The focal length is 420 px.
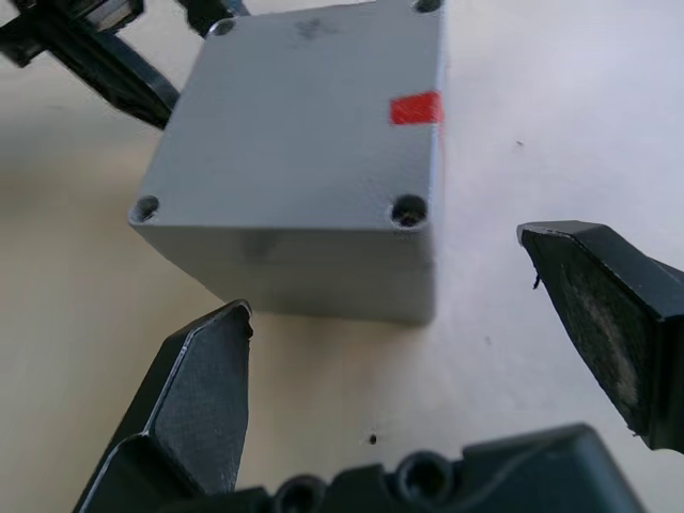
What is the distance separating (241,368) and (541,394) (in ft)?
0.260

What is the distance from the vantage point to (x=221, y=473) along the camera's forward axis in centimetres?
7.7

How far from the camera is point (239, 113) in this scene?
106 mm

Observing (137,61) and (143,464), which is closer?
(143,464)

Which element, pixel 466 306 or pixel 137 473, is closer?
pixel 137 473

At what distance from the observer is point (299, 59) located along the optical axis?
110 mm

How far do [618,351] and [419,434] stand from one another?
2.42 inches

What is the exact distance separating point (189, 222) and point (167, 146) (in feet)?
0.090

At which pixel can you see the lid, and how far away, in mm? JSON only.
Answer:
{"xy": [311, 119], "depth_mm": 99}

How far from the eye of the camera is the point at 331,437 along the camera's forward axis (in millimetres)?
120

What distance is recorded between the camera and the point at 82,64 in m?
0.144

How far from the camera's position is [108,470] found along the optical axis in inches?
2.37

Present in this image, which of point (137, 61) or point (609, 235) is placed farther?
point (137, 61)

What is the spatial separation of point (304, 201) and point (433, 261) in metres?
0.031

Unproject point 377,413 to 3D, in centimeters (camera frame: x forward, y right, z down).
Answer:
(12.0, 1.0, 4.7)

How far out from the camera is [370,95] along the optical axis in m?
0.098

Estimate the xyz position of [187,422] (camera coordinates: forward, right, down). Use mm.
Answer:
(72, -27, 30)

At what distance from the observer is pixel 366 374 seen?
4.93 inches
